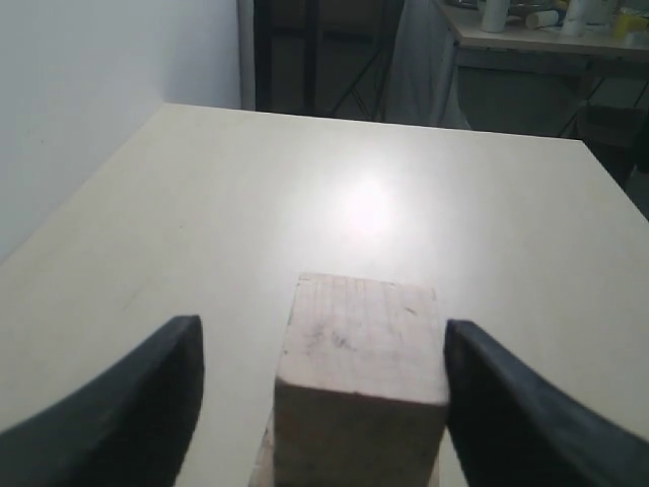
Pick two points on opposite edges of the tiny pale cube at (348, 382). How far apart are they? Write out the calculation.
True span ~ 3.7 cm
Endpoints: (275, 379), (446, 386)
Apparent span = sqrt((446 - 275)**2 + (386 - 379)**2) = 171 px
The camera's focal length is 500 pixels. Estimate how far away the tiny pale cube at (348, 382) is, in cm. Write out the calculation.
Distance = focal length * true span / apparent span = 500 * 3.7 / 171 = 10.8 cm
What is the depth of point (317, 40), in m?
2.47
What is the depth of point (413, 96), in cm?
233.3
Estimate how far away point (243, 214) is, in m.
0.57
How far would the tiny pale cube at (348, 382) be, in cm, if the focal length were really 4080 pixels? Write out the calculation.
Distance = focal length * true span / apparent span = 4080 * 3.7 / 171 = 88.3 cm
